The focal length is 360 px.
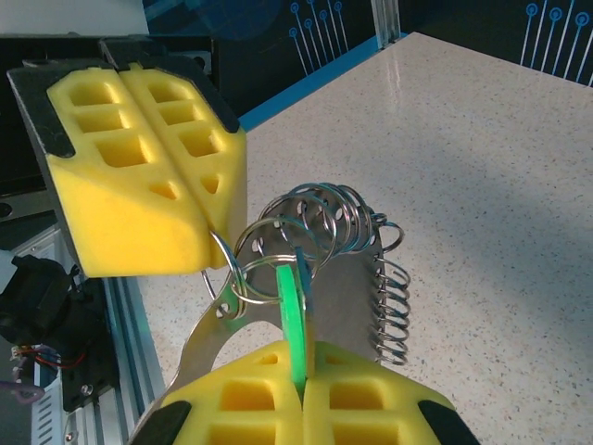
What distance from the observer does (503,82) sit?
57.6 cm

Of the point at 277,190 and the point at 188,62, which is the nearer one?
the point at 188,62

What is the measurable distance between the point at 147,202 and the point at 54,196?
1.10 inches

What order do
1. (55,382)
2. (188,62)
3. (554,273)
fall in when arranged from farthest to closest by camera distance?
(55,382)
(554,273)
(188,62)

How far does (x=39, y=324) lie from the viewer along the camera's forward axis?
401mm

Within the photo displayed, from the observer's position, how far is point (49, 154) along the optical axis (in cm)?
8.0

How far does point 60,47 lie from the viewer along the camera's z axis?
0.367ft

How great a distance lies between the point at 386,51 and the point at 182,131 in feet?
2.486

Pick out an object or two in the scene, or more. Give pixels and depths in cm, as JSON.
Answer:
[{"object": "green-tagged key", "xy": [295, 306], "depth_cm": 6.9}]

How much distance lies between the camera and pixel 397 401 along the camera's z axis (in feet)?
0.207

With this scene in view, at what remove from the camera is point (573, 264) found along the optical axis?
1.217ft

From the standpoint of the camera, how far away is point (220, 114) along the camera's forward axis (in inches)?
4.20

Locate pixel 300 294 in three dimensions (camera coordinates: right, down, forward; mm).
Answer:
(1, 13, 71)

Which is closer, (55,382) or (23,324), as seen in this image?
(23,324)

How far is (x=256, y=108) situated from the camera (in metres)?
0.778

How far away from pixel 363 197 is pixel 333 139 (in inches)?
5.96

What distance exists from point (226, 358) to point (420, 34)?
0.721 meters

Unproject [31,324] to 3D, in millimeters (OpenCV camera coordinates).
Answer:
(-295, 109, 398)
